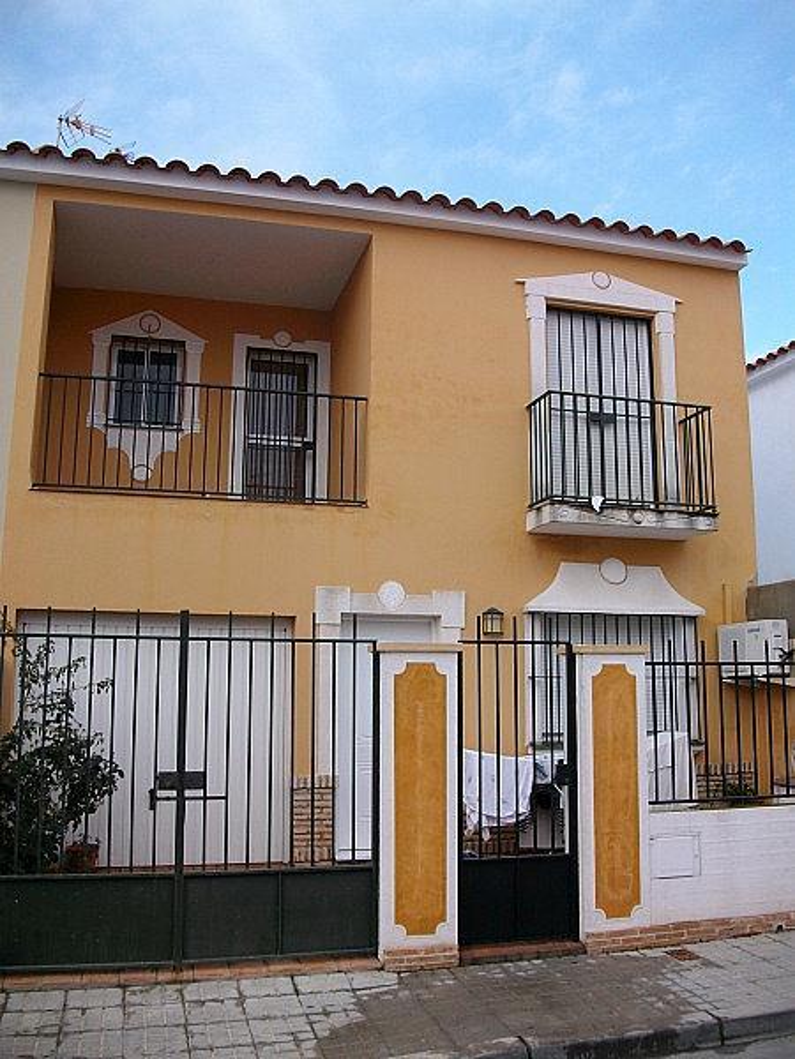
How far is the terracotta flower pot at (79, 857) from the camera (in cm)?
777.3
